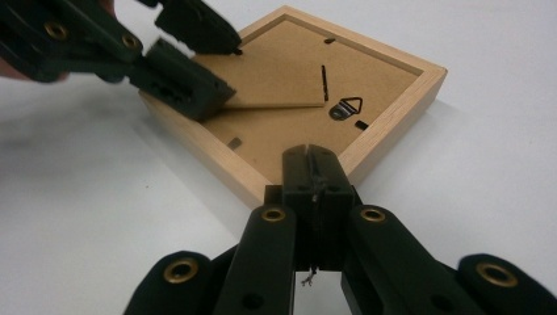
Along the viewing direction, how far away is point x=91, y=129?
7.4 inches or so.
Along the viewing direction, how far away is point x=103, y=205?
6.0 inches or so.
Along the viewing direction, how far away is point x=196, y=68?
4.9 inches or so.
Along the viewing direction, how far away is point x=510, y=172?
5.6 inches or so.
Along the viewing direction, how far away is point x=79, y=256?
5.4 inches or so.
Along the viewing direction, how far away is point x=401, y=95?
5.5 inches or so.
